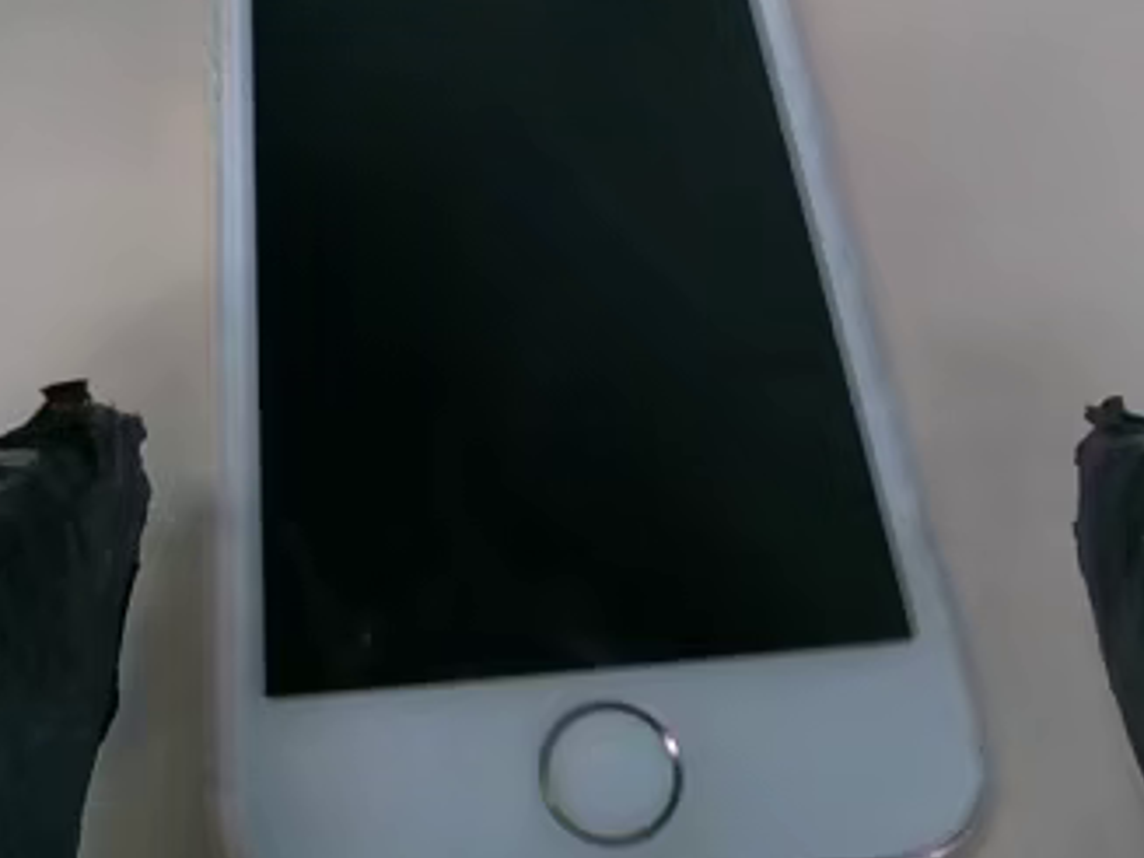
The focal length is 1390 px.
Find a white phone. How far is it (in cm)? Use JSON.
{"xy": [589, 625], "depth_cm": 10.4}
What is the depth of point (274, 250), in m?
0.121
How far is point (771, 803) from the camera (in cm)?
9.8
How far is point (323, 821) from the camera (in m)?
0.096
